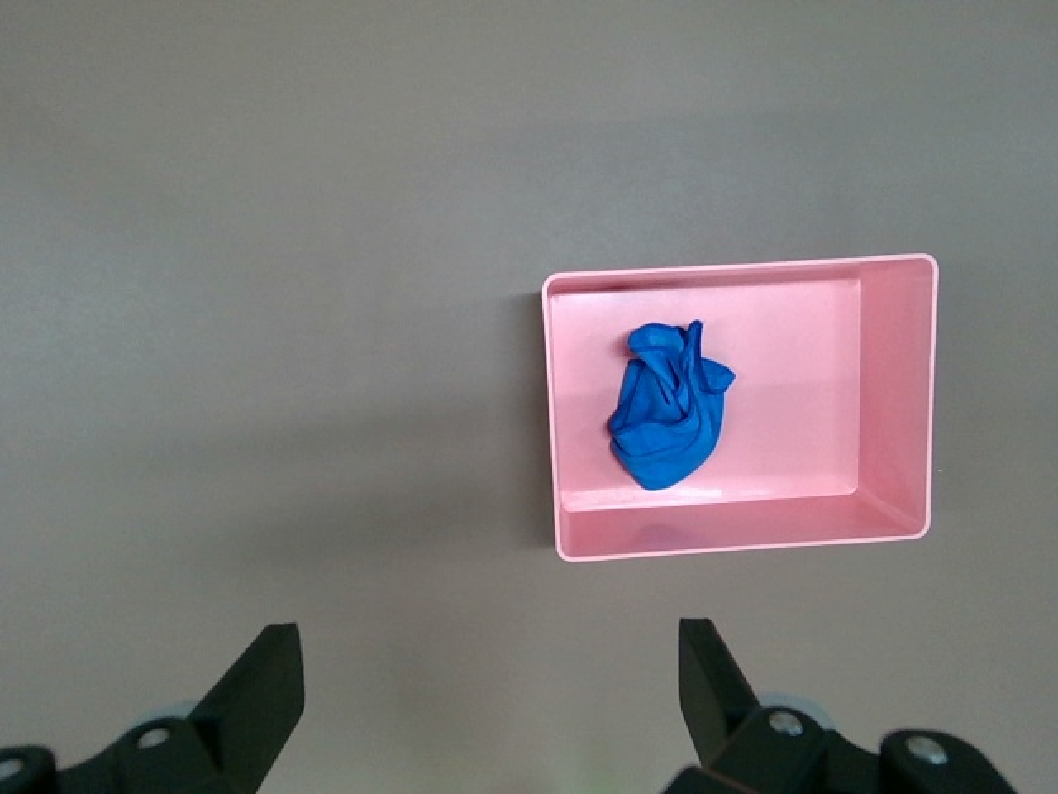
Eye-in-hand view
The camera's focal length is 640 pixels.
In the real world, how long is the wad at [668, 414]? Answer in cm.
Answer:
16.0
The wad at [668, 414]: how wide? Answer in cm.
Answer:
9.9
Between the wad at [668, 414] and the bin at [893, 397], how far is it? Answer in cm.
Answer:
20.7
